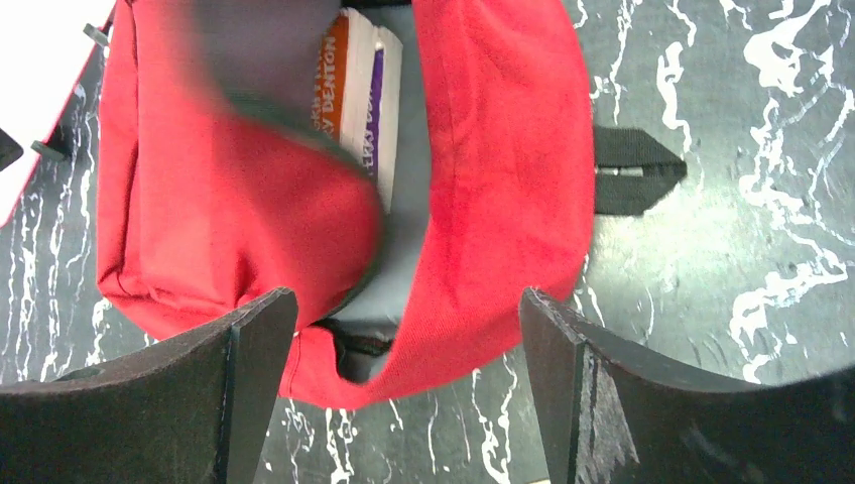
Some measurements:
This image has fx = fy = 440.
Question: How far away is the purple book from the hand's fingertips, in centimeters? Round it.
Answer: 20 cm.

